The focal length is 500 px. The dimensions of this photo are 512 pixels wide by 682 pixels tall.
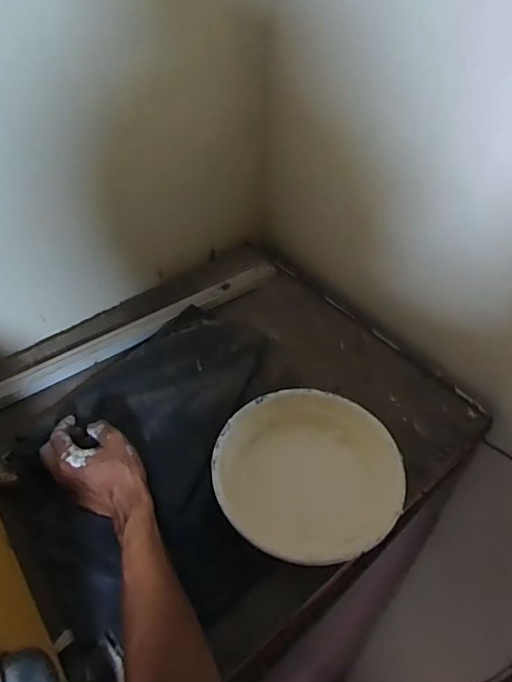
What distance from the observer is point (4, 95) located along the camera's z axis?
0.58m

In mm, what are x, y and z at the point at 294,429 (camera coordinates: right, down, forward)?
(45, 102, 578)

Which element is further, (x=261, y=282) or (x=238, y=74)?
(x=261, y=282)

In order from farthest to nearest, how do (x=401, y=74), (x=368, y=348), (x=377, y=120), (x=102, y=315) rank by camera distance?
(x=102, y=315) > (x=368, y=348) > (x=377, y=120) > (x=401, y=74)

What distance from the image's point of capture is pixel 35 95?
0.60 m

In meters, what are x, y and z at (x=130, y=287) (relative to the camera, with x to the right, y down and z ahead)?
(-0.203, -0.086, 0.813)

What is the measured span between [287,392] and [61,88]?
459mm

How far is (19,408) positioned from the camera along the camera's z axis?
632 mm

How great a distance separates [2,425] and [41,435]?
0.07 meters

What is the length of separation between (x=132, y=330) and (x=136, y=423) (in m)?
0.17

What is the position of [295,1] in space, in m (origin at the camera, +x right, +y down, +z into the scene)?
(0.051, -0.438, 0.648)

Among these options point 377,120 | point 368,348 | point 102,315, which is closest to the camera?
point 377,120

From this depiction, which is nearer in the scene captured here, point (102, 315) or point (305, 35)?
point (305, 35)

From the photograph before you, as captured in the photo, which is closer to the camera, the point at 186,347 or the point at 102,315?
the point at 186,347

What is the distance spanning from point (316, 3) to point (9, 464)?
0.67m

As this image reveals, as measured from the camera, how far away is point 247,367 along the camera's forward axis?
685mm

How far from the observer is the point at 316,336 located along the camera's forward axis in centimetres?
73.8

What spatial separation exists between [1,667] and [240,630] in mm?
255

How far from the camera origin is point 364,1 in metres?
0.57

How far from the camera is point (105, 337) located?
0.72 metres

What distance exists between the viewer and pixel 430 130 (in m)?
0.58

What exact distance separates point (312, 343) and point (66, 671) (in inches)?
18.81

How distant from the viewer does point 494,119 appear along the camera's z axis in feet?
1.69
